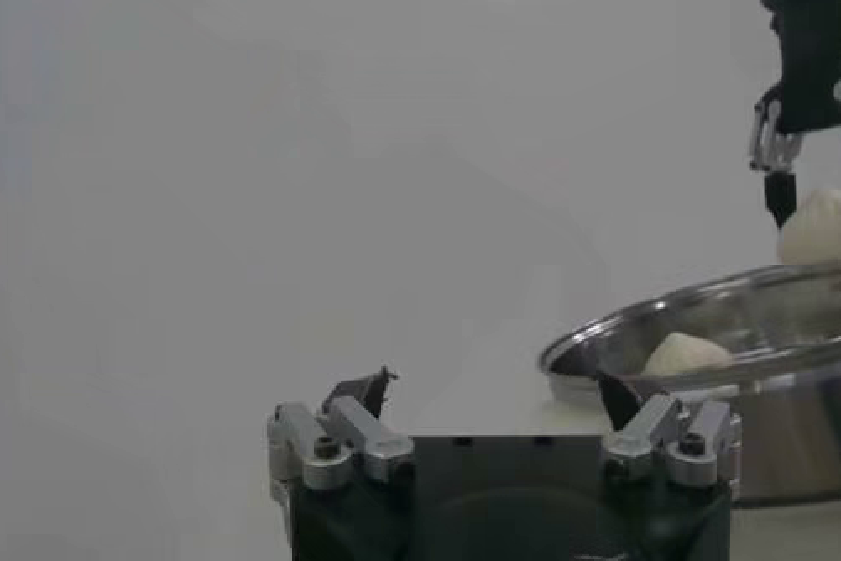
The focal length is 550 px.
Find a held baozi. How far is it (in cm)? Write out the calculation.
Position in the image: (830, 225)
Opposite edges: (823, 191), (831, 261)
Span in the image = sqrt((831 - 823)^2 + (261 - 191)^2) = 70 px
Physical span ≈ 4.9 cm
Distance = focal length * physical span / span in the image = 550 * 4.9 / 70 = 38.5 cm
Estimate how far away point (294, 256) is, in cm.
64.7
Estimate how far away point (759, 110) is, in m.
0.413
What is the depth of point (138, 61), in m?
0.618
